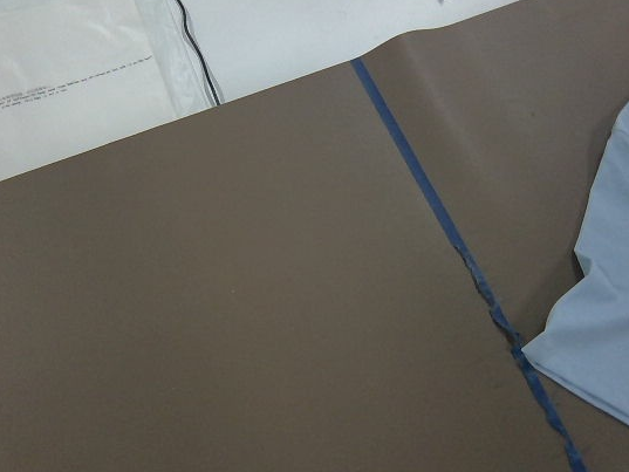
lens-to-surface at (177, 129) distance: 0.47 m
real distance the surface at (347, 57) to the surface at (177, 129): 0.26 m
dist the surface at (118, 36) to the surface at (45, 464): 0.48 m
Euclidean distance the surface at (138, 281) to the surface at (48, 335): 0.08 m
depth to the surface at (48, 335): 0.40 m
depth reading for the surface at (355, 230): 0.45 m
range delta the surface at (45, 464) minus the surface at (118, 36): -0.27 m
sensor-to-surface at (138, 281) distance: 0.42 m
